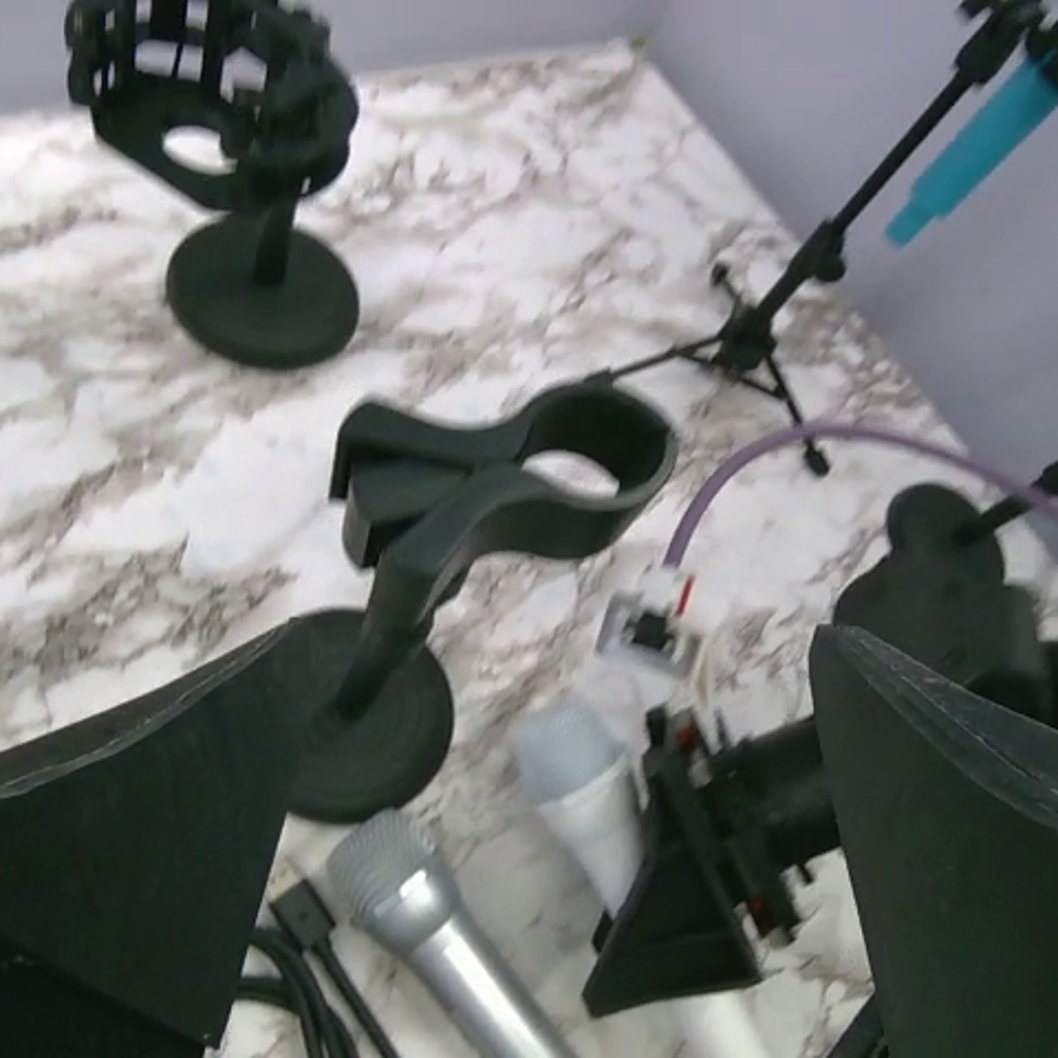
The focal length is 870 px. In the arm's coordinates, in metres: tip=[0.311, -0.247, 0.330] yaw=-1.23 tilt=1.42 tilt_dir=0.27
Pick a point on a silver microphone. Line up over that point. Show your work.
Silver microphone: pixel (389, 871)
Going straight down, the gripper lands at: (317, 891)
Gap right in the image ≈ 0.024 m
Gap up in the image ≈ 0.006 m
Image right, in the arm's axes = (cos(yaw), sin(yaw)) = (cos(-1.23), sin(-1.23)) = (0.334, -0.942)
Image up, in the arm's axes = (-sin(yaw), cos(yaw)) = (0.942, 0.334)
Move = gap right × image right + gap up × image up = 0.024 × (0.334, -0.942) + 0.006 × (0.942, 0.334) = (0.014, -0.021) m
Goal = tip + move = (0.311, -0.247) + (0.014, -0.021) = (0.325, -0.268) m
Length of the move = √(0.014² + (-0.021)²) = 0.025 m
Lined up before moving (within 0.02 m)? 0.025 ≥ 0.02, so no
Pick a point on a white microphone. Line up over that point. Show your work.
White microphone: pixel (574, 772)
Going straight down, the gripper lands at: (317, 891)
Gap right in the image ≈ 0.086 m
Gap up in the image ≈ 0.041 m
Image right, in the arm's axes = (cos(yaw), sin(yaw)) = (cos(-1.23), sin(-1.23)) = (0.334, -0.942)
Image up, in the arm's axes = (-sin(yaw), cos(yaw)) = (0.942, 0.334)
Move = gap right × image right + gap up × image up = 0.086 × (0.334, -0.942) + 0.041 × (0.942, 0.334) = (0.067, -0.067) m
Goal = tip + move = (0.311, -0.247) + (0.067, -0.067) = (0.378, -0.314) m
Length of the move = √(0.067² + (-0.067)²) = 0.095 m
Lined up before moving (within 0.02 m)? 0.095 ≥ 0.02, so no
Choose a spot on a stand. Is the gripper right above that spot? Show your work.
Stand: pixel (256, 287)
Going straight down, the gripper lands at: (317, 891)
Gap right in the image ≈ -0.090 m
Gap up in the image ≈ 0.328 m
Image right, in the arm's axes = (cos(yaw), sin(yaw)) = (cos(-1.23), sin(-1.23)) = (0.334, -0.942)
Image up, in the arm's axes = (-sin(yaw), cos(yaw)) = (0.942, 0.334)
Move = gap right × image right + gap up × image up = -0.090 × (0.334, -0.942) + 0.328 × (0.942, 0.334) = (0.279, 0.194) m
Goal = tip + move = (0.311, -0.247) + (0.279, 0.194) = (0.590, -0.053) m
Length of the move = √(0.279² + 0.194²) = 0.340 m
Lined up (within 0.02 m)? 0.340 ≥ 0.02, so no
